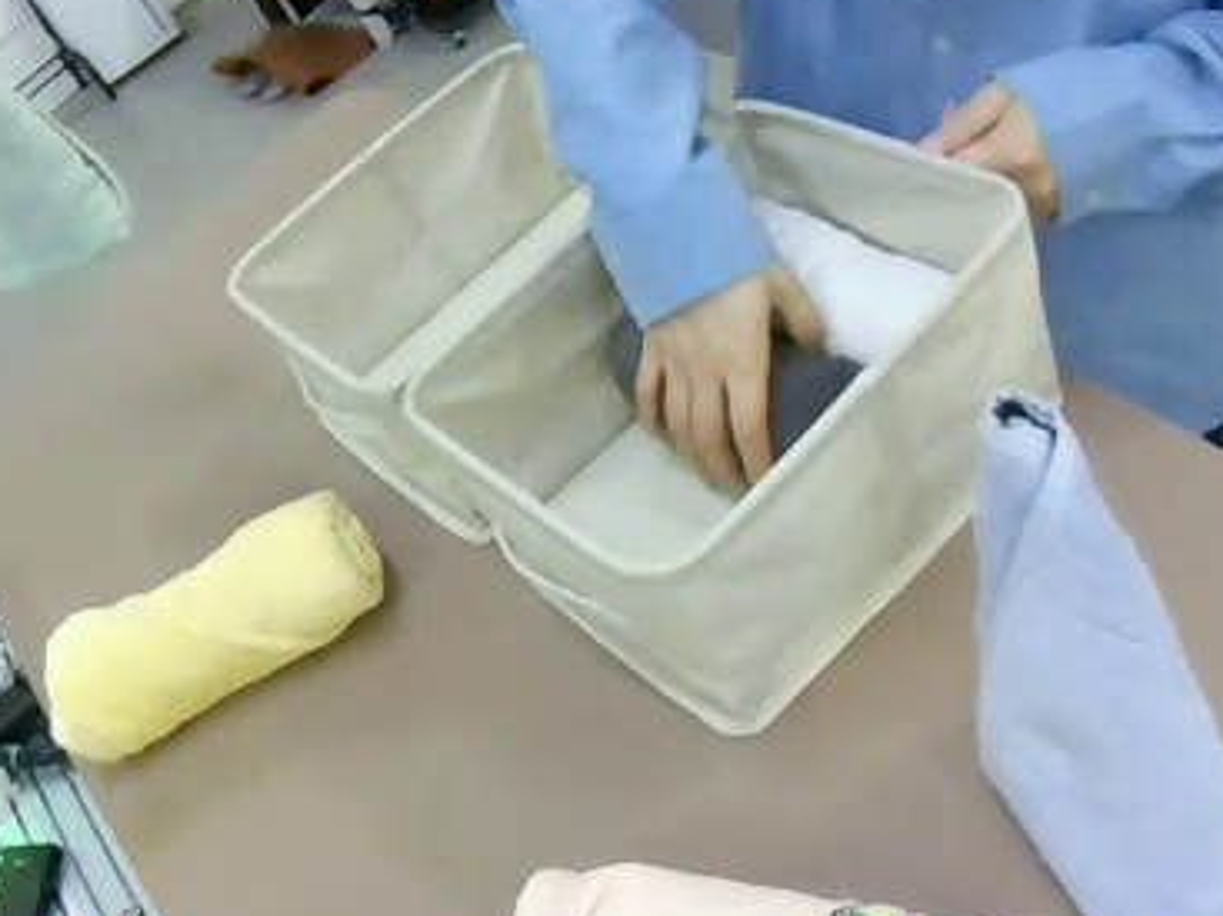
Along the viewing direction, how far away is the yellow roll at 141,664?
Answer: 71.9 cm
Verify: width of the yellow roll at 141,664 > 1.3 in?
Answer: yes
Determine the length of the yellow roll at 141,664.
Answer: 22.8 cm
